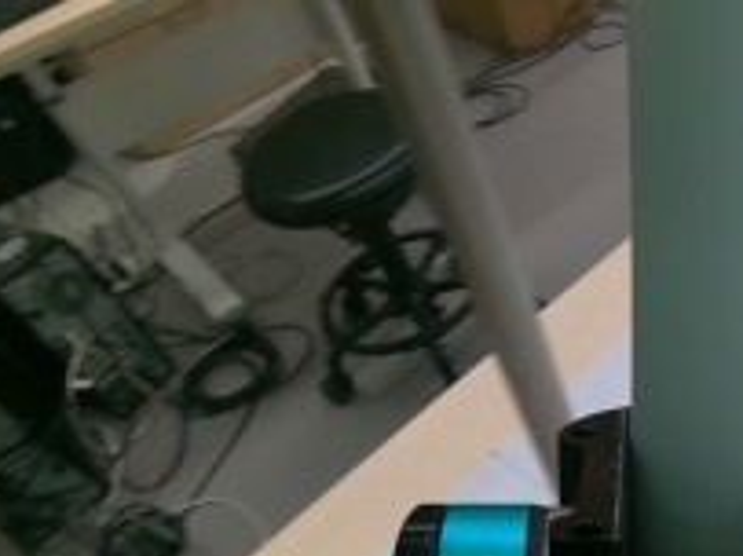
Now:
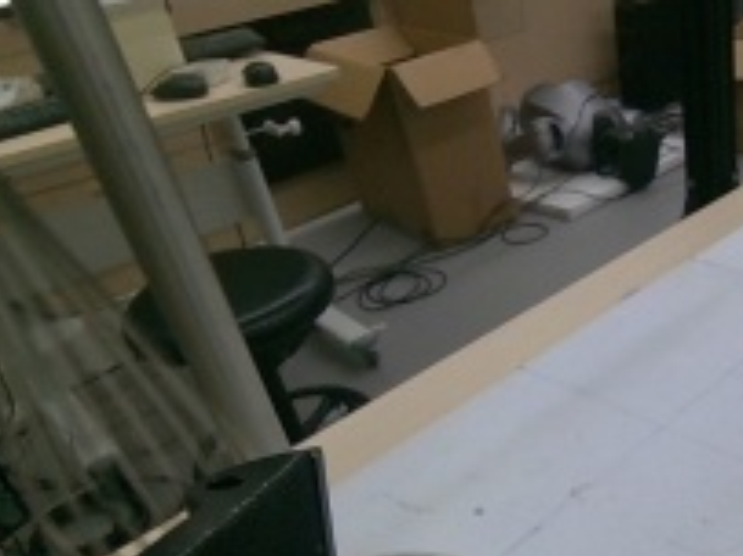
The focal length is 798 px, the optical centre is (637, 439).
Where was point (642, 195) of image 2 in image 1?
out of view
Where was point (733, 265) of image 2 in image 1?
out of view
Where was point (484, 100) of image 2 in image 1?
out of view
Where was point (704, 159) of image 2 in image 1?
out of view
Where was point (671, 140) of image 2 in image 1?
out of view
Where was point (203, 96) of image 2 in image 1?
out of view
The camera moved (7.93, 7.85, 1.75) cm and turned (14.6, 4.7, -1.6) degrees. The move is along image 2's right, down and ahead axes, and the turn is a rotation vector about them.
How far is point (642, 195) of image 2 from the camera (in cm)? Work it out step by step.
In image 1: out of view, so can't triangulate
Depth by eye ≈ 254.9 cm
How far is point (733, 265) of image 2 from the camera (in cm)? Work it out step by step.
In image 1: out of view, so can't triangulate
Depth by eye ≈ 66.7 cm
